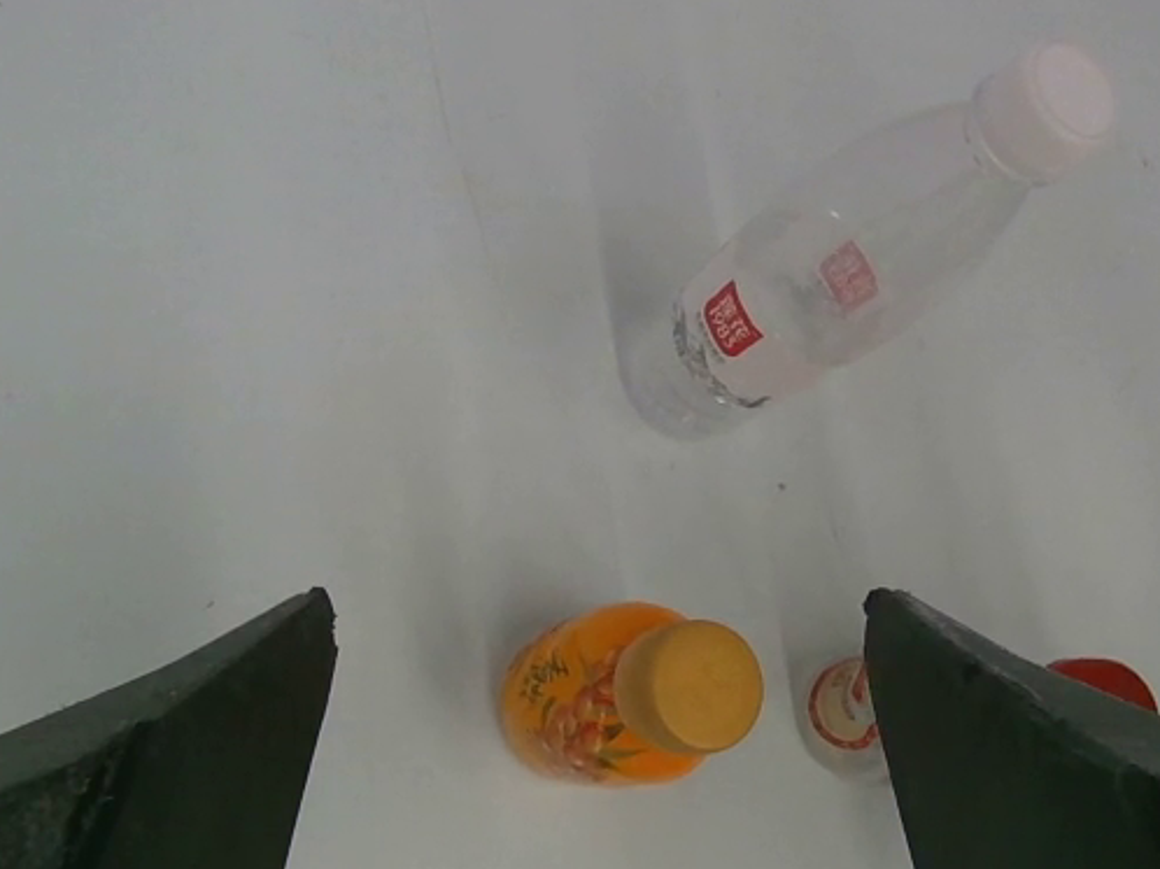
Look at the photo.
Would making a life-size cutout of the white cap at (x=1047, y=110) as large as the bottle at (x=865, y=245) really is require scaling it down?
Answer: no
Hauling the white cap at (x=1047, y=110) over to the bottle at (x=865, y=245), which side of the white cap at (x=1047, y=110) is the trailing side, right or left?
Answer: right
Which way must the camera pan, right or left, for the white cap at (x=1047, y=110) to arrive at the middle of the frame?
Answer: right
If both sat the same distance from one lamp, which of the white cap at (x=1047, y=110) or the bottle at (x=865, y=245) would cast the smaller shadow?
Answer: the white cap
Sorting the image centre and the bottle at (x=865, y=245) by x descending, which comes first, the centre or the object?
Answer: the object
